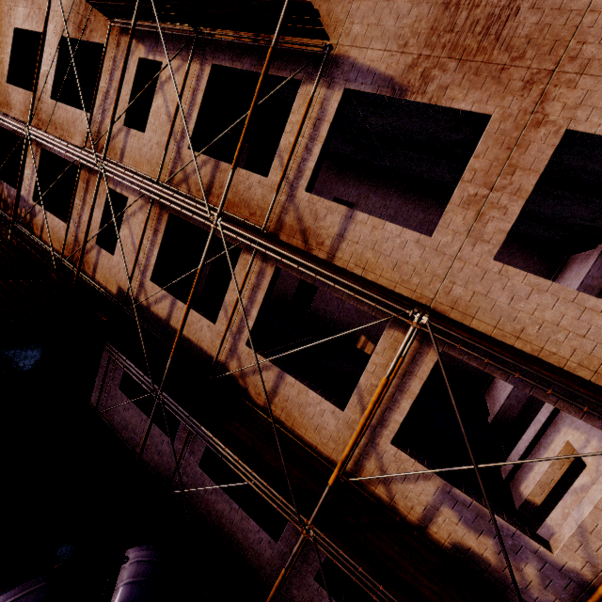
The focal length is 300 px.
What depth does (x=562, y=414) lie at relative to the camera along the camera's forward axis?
303 inches

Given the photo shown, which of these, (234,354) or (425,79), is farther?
(234,354)

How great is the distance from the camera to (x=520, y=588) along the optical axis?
17.0 feet

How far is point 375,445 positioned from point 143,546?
15.7 ft

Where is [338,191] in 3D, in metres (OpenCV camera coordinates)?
(1.82, -5.37, 14.76)

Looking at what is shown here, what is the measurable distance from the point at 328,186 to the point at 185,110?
8073 mm

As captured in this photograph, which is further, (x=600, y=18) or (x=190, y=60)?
(x=190, y=60)

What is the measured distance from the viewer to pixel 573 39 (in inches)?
182

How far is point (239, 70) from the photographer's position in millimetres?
7559

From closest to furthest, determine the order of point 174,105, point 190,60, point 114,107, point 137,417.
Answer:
1. point 114,107
2. point 190,60
3. point 174,105
4. point 137,417

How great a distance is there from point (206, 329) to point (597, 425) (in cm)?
812

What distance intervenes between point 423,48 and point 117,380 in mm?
12160

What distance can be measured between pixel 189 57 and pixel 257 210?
14.9 feet

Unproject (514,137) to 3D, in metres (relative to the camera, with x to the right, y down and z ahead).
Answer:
(3.54, -2.71, 5.00)

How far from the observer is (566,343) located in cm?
478

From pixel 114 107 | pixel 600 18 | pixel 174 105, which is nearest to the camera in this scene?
pixel 600 18

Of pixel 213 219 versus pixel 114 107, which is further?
pixel 114 107

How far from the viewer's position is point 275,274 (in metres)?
7.32

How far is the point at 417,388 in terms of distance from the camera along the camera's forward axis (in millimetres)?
5824

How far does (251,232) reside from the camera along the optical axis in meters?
5.53

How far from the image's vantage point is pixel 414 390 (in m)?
5.85

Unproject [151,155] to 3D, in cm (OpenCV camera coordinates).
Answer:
(-447, -436, 902)

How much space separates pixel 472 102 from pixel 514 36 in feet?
3.50
